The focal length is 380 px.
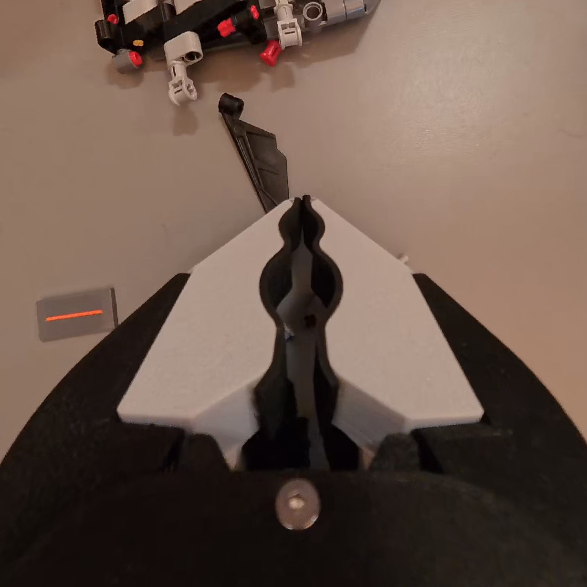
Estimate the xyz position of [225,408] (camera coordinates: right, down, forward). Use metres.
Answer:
(-0.012, 0.019, 0.069)

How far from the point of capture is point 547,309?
0.14m

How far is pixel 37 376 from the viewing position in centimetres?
16.6

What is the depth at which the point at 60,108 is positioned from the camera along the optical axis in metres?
0.16

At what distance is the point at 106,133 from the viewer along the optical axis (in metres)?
0.16

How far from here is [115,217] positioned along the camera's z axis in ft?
0.53

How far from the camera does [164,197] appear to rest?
0.517 feet

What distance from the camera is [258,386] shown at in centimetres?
7.2

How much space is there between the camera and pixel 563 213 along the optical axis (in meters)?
0.14

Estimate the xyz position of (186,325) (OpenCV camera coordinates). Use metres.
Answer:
(-0.022, 0.006, 0.082)

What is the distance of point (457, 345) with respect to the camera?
3.08 inches

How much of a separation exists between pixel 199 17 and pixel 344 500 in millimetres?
159

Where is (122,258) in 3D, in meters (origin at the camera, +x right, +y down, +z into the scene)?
(-0.071, -0.015, 0.161)

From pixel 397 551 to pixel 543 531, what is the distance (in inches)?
0.73
